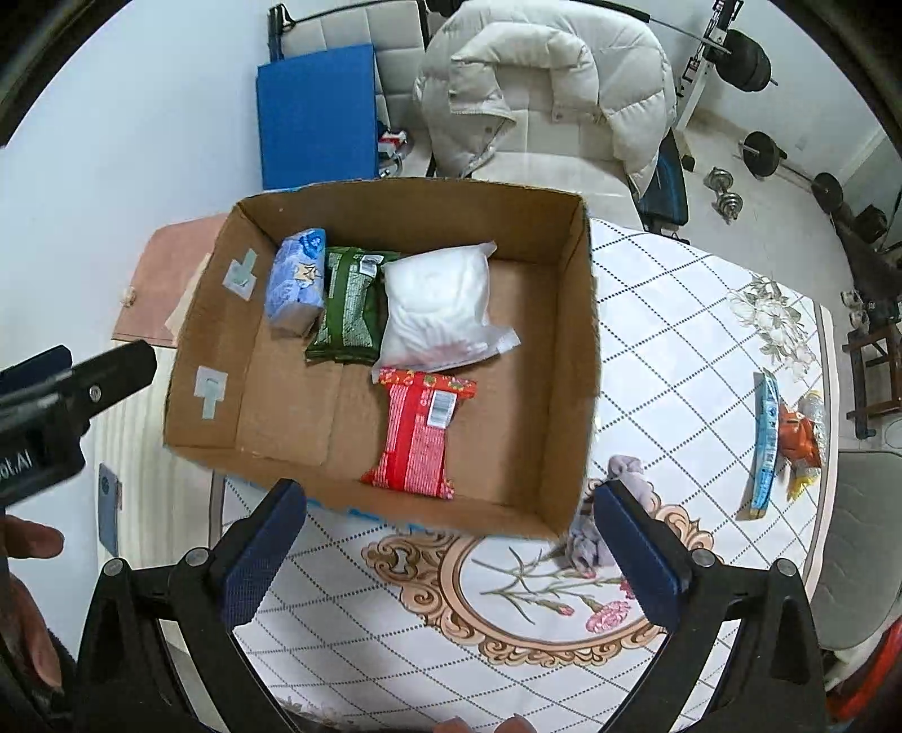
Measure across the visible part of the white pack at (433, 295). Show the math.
Real size: about 10.3 cm
Endpoints: (425, 252), (448, 368)
Size in pixels = sqrt((448 - 425)^2 + (368 - 252)^2) = 118 px
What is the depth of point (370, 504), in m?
0.23
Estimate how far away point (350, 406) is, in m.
0.32
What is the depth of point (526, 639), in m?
0.27
